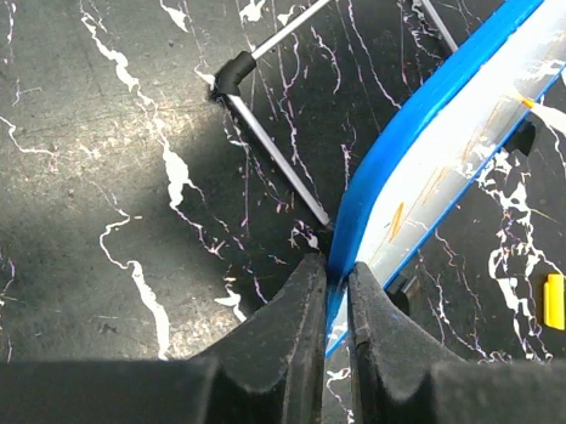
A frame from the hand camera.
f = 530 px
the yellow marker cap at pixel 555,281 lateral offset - right 6.5 inches
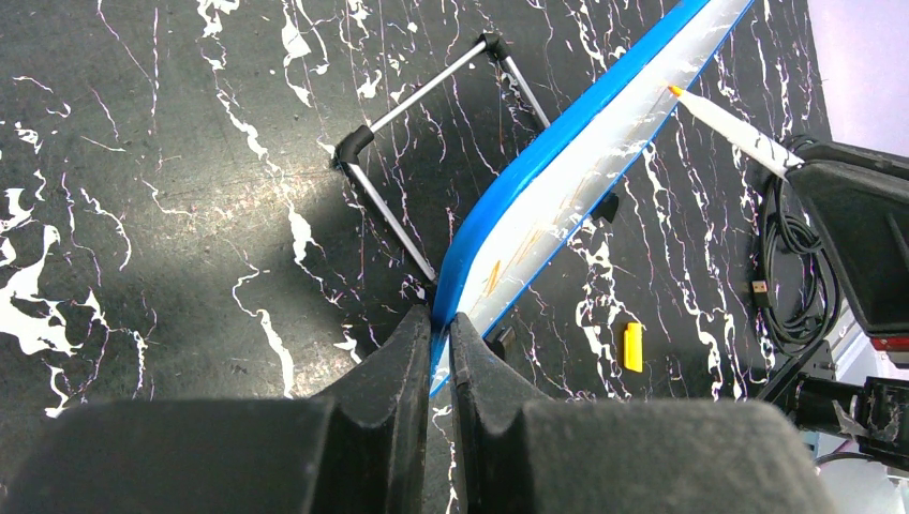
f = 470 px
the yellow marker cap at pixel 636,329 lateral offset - right 6.6 inches
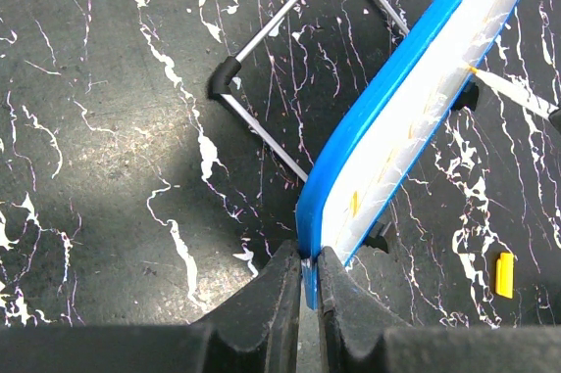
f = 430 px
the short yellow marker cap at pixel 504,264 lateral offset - right 7.1 inches
